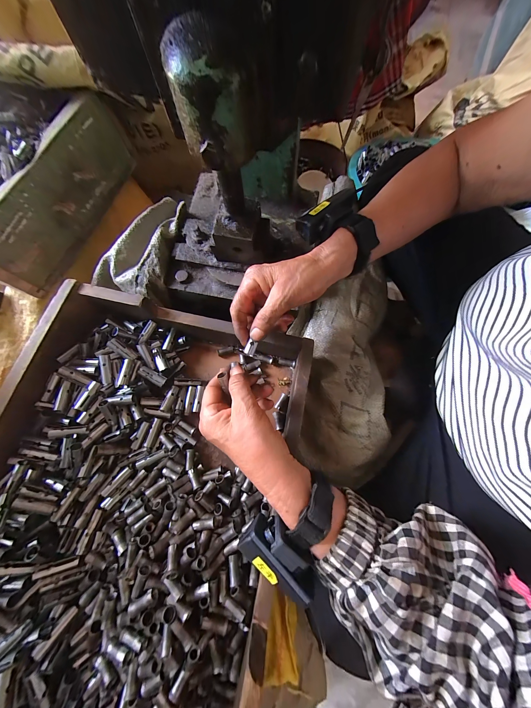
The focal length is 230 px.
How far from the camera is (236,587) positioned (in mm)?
235

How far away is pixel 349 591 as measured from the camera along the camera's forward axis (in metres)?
0.186

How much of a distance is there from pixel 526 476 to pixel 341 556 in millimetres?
164

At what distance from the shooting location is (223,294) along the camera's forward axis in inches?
14.03

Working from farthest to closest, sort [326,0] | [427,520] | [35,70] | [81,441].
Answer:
[35,70] > [81,441] > [427,520] > [326,0]

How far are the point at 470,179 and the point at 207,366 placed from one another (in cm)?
39.3

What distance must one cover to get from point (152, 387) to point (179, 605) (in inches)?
8.89

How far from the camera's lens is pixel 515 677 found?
147 millimetres

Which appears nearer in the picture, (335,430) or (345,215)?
(345,215)

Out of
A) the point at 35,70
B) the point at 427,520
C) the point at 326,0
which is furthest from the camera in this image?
the point at 35,70

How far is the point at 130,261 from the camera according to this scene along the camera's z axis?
0.359m

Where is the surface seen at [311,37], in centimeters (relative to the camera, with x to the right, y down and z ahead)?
(2.8, -18.8, 13.7)

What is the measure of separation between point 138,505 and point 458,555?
1.048 ft

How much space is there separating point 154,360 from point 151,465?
136 millimetres

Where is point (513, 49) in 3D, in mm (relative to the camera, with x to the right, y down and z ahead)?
(662, -815, 620)

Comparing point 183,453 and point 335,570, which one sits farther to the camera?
point 183,453

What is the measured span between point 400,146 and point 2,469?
103.6 centimetres

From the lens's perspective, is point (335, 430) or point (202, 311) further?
point (202, 311)

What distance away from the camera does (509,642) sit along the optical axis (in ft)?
0.506

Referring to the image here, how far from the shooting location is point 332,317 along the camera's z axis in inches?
14.17

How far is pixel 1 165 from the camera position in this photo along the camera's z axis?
1.121 ft

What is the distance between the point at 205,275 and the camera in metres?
0.360

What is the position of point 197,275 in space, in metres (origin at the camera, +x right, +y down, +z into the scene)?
(-0.106, -0.122, 0.362)
